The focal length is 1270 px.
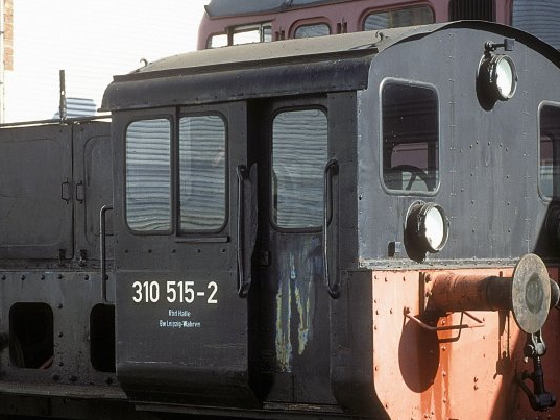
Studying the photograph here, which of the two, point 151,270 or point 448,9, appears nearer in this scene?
point 151,270

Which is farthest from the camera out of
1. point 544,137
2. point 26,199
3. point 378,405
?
point 26,199

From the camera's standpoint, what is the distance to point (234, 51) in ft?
26.4

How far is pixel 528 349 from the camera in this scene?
25.4ft

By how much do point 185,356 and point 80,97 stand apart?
846 centimetres

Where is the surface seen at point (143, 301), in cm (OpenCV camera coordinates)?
(-86, 57, 795)

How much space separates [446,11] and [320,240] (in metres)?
4.02

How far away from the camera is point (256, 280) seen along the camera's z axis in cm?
746

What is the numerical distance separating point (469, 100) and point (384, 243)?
122 centimetres

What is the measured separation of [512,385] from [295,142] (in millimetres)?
2056

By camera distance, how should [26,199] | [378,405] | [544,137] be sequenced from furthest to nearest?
[26,199] > [544,137] > [378,405]

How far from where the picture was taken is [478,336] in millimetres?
7537

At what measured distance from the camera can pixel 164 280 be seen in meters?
7.85

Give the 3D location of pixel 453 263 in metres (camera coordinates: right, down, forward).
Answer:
(1.03, 0.32, 7.57)

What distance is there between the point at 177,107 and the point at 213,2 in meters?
5.08

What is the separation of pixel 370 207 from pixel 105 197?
3.13 m

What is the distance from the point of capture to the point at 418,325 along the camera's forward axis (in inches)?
281

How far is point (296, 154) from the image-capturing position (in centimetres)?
736

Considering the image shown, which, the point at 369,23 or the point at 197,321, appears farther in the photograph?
the point at 369,23

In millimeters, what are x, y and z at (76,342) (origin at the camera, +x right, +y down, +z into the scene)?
(-1474, 959, 9183)

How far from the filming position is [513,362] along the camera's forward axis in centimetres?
787

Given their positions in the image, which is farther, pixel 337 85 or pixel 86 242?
pixel 86 242

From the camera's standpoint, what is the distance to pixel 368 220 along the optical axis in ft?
23.1
